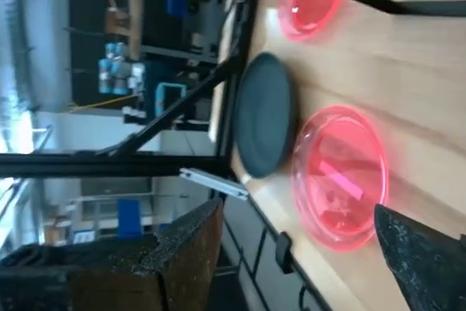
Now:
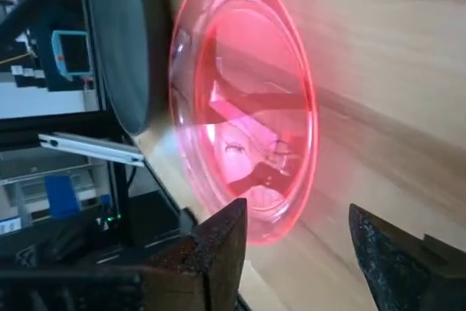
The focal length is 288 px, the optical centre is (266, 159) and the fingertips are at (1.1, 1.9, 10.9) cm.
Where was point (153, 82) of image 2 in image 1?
[284, 151]
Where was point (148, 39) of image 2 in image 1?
[288, 127]
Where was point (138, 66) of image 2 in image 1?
[266, 136]
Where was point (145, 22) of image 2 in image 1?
[288, 118]
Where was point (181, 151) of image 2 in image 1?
[294, 193]
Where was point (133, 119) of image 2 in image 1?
[257, 168]
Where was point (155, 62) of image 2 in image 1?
[288, 140]
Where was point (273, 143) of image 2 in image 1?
[359, 195]
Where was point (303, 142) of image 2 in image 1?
[378, 197]
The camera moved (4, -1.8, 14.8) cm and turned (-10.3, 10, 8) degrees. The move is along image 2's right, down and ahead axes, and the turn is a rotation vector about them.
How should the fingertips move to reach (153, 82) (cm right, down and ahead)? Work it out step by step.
Match in image 1: (284, 151)
Lens distortion: small
Without the rotation = (284, 151) rotated by (10.3, -10, -8) degrees = (228, 99)
Disparity in x = 228 − 153 = 75 px
Pixels from centre = 228 − 266 = -38 px
Depth = (focal length × move right − pixels from centre × move ahead) ÷ disparity = (288 × 4 − (-38) × 14.8) ÷ 75 = (1152 − (-562.4)) ÷ 75 = 1714.4 ÷ 75 = 22.9 cm
Right of the camera = (x − centre x) × depth ÷ focal length = (153 − 266) × 22.9 ÷ 288 = -9.0 cm
Down from the camera = (y − centre y) × depth ÷ focal length = (82 − 159) × 22.9 ÷ 288 = -6.1 cm
Offset = (right, down, depth) − fingertips = (-9.0, -6.1, 22.9) − (1.1, 1.9, 10.9) = (-10.1, -8.0, 12.0) cm
Between the fingers? no
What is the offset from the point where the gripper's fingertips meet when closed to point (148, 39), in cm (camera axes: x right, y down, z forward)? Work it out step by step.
Match in image 1: (288, 127)
Lens distortion: small
Without the rotation = (288, 127) rotated by (10.3, -10, -8) degrees = (229, 73)
Disparity in x = 229 − 148 = 81 px
Pixels from centre = 229 − 266 = -37 px
Depth = (focal length × move right − pixels from centre × move ahead) ÷ disparity = (288 × 4 − (-37) × 14.8) ÷ 81 = (1152 − (-547.6)) ÷ 81 = 1699.6 ÷ 81 = 21.0 cm
Right of the camera ≈ -8.7 cm
Down from the camera ≈ -8.9 cm
Offset = (right, down, depth) − fingertips = (-8.7, -8.9, 21.0) − (1.1, 1.9, 10.9) = (-9.8, -10.8, 10.1) cm
Between the fingers? no
